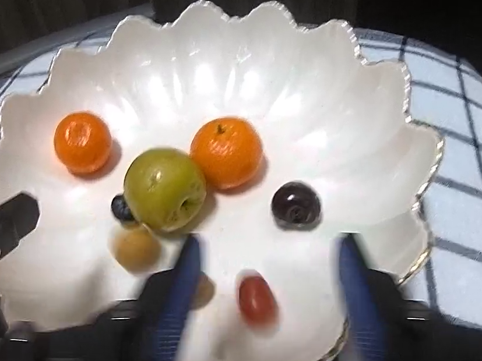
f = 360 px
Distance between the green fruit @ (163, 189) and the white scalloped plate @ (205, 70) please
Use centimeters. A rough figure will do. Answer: 14 centimeters
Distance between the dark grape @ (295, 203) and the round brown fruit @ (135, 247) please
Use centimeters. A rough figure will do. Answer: 9 centimeters
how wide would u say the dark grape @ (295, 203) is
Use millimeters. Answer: Roughly 28 millimeters.
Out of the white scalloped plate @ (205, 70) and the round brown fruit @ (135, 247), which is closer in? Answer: It's the round brown fruit.
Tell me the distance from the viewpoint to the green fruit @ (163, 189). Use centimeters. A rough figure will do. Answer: Estimated at 18 centimeters.
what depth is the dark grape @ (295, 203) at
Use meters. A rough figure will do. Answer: Maybe 0.20 meters.
